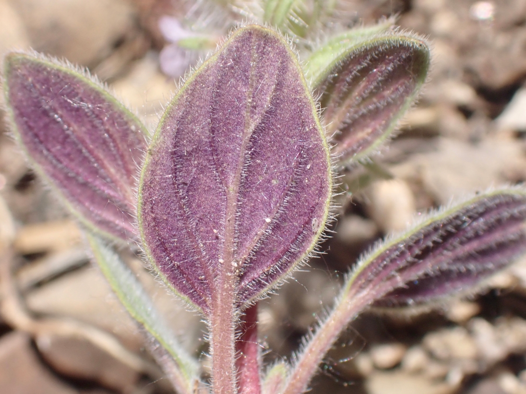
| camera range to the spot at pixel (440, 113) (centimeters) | 7.3 |
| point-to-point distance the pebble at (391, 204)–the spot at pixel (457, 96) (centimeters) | 1.4 |
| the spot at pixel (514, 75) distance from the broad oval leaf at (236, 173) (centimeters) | 3.9 |
